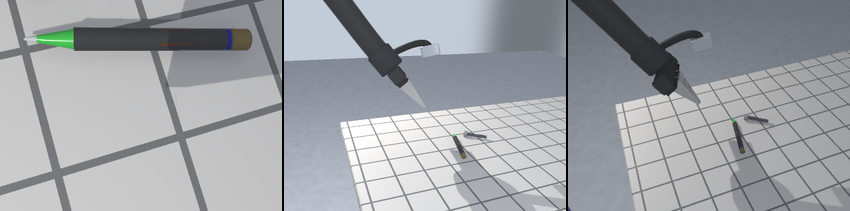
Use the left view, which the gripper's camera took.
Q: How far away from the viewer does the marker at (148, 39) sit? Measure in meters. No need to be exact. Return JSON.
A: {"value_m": 0.20}
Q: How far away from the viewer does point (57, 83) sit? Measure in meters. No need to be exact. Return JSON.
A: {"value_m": 0.20}
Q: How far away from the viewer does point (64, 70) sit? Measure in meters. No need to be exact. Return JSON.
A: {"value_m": 0.20}
